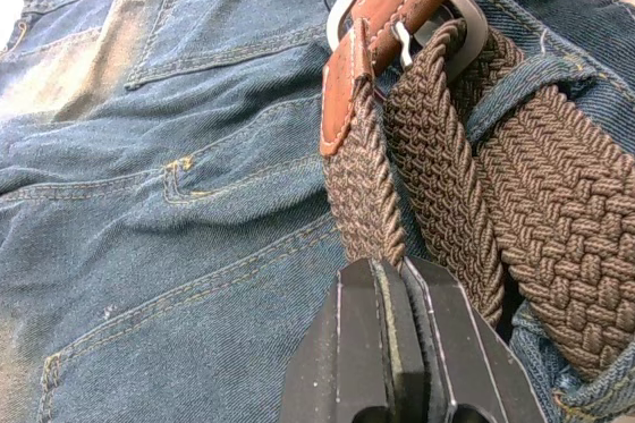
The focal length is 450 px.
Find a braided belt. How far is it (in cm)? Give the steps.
Pixel: (548, 202)
Endpoints: (355, 83), (634, 334)
Apparent span = sqrt((634 - 355)**2 + (334 - 83)**2) = 375 px
True span ~ 8.7 cm
Distance from the camera = focal length * true span / apparent span = 450 * 8.7 / 375 = 10.4 cm
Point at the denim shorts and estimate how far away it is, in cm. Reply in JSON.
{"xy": [170, 253], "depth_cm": 22.0}
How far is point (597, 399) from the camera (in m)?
0.084
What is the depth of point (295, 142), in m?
0.207
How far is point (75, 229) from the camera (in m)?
0.252
